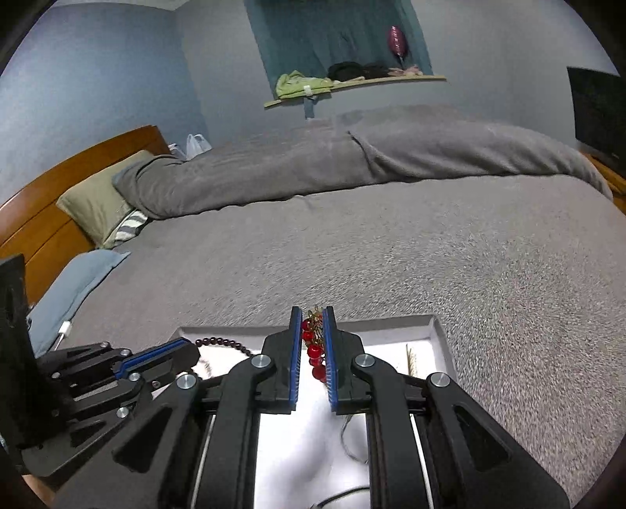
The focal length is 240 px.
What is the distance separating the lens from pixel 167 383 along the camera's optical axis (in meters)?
0.111

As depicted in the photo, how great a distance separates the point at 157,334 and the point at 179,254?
0.268 meters

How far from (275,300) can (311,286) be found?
50 millimetres

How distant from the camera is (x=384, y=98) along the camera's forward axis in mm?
1637

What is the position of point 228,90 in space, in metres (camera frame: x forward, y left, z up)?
(1.775, 0.764, 1.564)

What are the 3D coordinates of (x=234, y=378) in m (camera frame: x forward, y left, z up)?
(0.069, 0.025, -0.040)

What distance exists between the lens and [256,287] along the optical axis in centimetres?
34.4

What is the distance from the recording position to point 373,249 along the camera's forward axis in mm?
339

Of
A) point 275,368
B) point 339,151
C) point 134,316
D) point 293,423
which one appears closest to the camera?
point 275,368

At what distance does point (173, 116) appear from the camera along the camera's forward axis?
5.170 ft

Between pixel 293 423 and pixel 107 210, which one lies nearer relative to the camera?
pixel 293 423

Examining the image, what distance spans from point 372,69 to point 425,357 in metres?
2.364

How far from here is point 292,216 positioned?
513 mm

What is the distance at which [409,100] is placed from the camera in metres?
1.588

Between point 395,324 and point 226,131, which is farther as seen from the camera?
point 226,131

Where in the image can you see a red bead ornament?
(313, 349)

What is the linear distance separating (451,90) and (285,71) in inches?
60.38

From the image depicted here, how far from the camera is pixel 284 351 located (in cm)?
8.8
